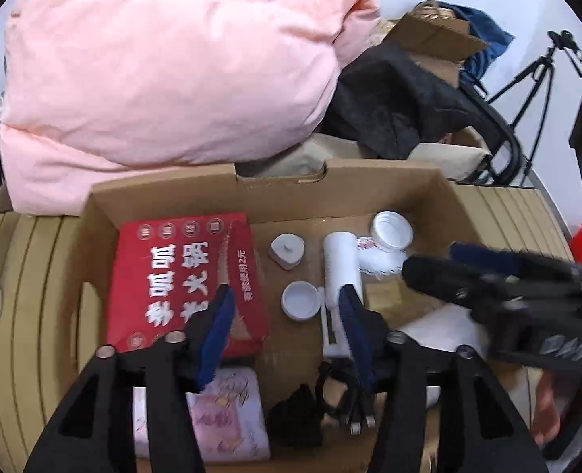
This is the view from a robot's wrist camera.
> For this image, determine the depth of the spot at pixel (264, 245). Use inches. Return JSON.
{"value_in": 8.2}
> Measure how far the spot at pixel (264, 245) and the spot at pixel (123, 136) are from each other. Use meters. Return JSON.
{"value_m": 0.145}
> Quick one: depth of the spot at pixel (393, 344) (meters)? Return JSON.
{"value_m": 0.072}
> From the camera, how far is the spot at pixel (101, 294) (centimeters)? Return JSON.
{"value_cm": 14.8}
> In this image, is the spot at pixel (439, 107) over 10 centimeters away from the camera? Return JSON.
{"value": true}
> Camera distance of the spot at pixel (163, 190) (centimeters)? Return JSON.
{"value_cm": 15.9}
